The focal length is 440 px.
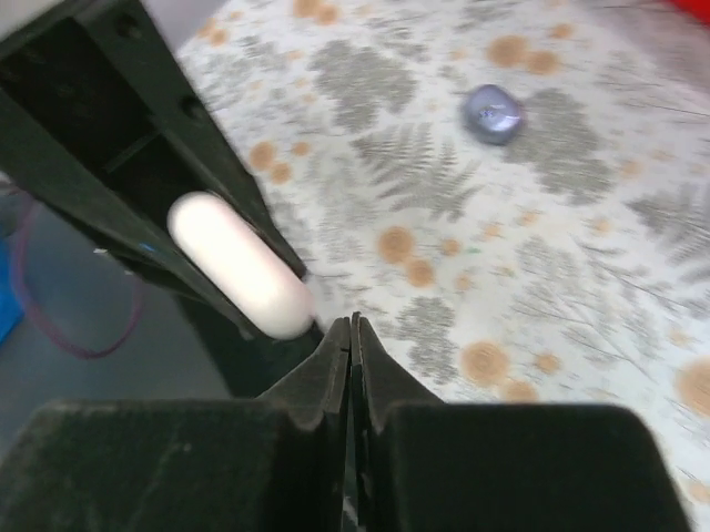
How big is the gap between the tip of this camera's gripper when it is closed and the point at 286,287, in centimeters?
3.1

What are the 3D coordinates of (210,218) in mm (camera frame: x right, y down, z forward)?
(-54, -19, 161)

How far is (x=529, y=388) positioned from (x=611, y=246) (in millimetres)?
145

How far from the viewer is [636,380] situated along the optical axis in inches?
13.92

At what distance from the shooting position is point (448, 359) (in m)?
0.410

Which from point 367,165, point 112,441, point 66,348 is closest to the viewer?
point 112,441

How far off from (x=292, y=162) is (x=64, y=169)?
385 mm

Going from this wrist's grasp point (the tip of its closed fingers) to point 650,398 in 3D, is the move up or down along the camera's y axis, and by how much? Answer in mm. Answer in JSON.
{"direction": "down", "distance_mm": 84}

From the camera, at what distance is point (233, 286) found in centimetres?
16.2

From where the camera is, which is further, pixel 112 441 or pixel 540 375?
pixel 540 375

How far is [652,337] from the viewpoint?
0.356m

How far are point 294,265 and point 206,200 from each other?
43mm

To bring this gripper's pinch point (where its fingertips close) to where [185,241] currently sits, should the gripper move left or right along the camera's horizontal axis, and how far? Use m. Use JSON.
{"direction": "left", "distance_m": 0.062}

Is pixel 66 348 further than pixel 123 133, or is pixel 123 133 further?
pixel 66 348

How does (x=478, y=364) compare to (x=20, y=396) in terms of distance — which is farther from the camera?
(x=20, y=396)

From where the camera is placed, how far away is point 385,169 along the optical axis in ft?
1.570

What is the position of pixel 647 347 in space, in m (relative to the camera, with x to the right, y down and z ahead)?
(0.241, 0.063, 0.356)

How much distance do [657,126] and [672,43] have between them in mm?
84

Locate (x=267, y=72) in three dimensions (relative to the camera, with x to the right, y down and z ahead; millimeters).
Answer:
(-116, -262, 573)

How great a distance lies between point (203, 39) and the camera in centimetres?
63.3

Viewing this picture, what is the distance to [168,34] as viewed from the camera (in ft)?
2.213

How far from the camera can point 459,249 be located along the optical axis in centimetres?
43.0

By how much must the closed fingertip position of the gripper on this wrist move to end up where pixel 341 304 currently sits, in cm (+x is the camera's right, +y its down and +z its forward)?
(-1.4, 1.6, 31.3)

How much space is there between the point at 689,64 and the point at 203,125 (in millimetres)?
445

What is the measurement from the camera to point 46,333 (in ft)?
2.015

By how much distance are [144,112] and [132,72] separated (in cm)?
2.6

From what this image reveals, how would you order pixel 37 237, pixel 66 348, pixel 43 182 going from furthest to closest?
pixel 37 237
pixel 66 348
pixel 43 182
